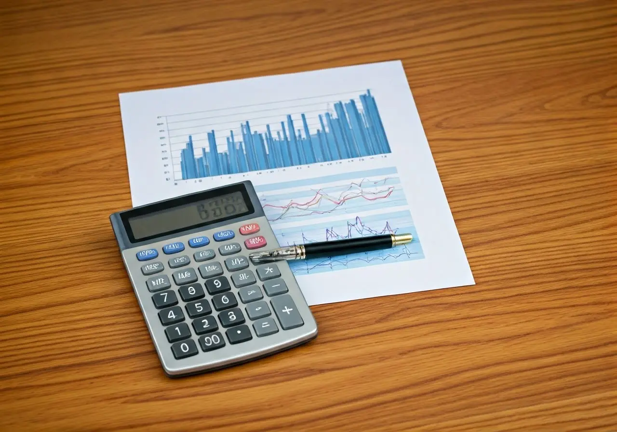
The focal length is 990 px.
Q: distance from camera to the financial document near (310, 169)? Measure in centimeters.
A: 75.2
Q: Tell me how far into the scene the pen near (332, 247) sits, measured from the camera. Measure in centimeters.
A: 69.1
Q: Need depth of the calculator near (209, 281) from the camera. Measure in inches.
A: 26.0
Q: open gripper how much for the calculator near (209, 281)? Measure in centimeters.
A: 10.5
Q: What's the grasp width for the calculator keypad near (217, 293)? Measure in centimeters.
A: 10.9
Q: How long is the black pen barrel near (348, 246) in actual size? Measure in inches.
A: 2.4
